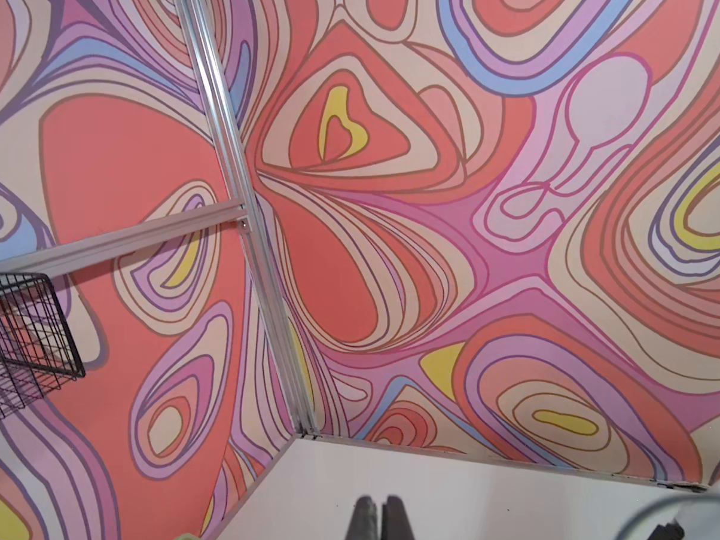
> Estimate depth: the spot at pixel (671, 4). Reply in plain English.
That's 0.430 m.
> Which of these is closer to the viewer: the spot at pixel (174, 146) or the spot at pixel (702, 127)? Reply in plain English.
The spot at pixel (702, 127) is in front.
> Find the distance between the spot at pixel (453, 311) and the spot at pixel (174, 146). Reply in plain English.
That's roughly 0.512 m.
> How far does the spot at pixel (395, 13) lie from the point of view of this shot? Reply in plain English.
I'd estimate 0.556 m.
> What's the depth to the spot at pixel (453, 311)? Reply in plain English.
That's 0.647 m.
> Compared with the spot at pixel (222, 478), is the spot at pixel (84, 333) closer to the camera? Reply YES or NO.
YES.
